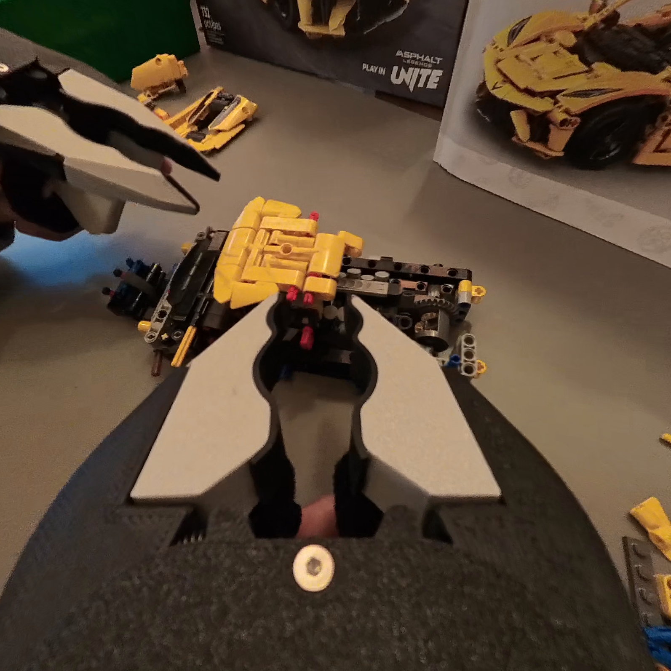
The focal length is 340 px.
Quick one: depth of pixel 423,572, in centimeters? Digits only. 5.0
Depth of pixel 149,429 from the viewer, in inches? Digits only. 2.9
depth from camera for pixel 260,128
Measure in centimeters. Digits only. 36.3
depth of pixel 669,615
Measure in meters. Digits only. 0.135
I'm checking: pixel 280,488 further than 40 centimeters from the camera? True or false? False
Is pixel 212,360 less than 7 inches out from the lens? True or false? True
